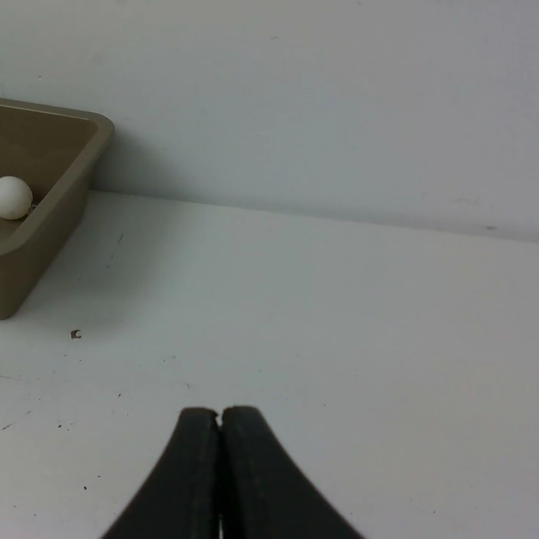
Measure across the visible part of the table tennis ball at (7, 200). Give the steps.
Physical span ≈ 3.9 cm
Edges: (0, 216), (19, 178)
Span in the image = sqrt((19 - 0)^2 + (216 - 178)^2) = 42 px
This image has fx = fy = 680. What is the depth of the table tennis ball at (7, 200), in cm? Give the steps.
Depth = focal length * physical span / span in the image = 680 * 3.9 / 42 = 63.1 cm
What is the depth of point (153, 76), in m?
0.605
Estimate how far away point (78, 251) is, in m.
0.611
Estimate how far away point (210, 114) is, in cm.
61.8
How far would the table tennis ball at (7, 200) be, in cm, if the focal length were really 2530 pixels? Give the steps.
Depth = focal length * physical span / span in the image = 2530 * 3.9 / 42 = 234.9 cm
